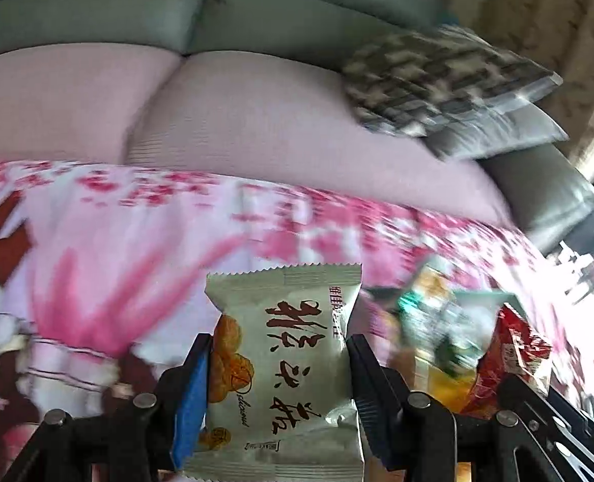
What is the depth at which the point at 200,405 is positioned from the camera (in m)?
0.084

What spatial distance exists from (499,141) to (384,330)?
0.581 m

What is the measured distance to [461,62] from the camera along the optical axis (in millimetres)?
452

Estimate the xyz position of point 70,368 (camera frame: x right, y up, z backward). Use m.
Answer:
(-0.154, -0.085, -0.159)

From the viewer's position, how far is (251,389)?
98 millimetres

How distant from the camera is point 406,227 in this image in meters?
0.384

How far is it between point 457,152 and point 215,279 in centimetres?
57.7

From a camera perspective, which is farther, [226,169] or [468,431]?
[226,169]

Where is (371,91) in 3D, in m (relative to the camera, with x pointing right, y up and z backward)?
(0.142, 0.283, -0.532)

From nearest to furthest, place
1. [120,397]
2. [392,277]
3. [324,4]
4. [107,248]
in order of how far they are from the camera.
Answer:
[120,397], [107,248], [392,277], [324,4]

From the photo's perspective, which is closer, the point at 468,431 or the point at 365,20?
the point at 468,431

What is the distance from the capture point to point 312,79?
0.626 m

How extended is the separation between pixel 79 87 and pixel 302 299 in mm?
575

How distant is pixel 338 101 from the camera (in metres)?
0.555

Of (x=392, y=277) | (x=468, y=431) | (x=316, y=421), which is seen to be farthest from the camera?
(x=392, y=277)

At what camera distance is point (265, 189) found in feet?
1.139

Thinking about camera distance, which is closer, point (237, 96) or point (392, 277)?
point (392, 277)

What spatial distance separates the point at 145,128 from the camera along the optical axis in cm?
40.2

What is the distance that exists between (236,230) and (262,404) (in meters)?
0.209

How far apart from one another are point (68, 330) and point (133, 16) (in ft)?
2.741

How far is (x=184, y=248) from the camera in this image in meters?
0.256

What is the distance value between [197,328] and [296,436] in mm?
141

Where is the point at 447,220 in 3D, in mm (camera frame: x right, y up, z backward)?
(226, 33, -431)
